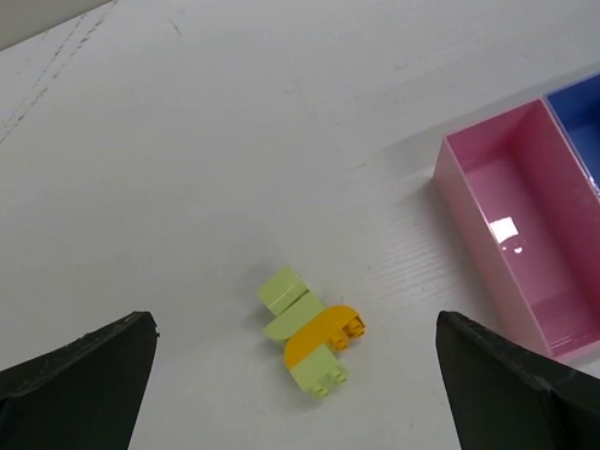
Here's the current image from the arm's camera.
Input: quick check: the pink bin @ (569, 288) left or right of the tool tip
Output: Right
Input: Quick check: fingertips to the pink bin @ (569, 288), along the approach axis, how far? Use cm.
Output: 13.4 centimetres
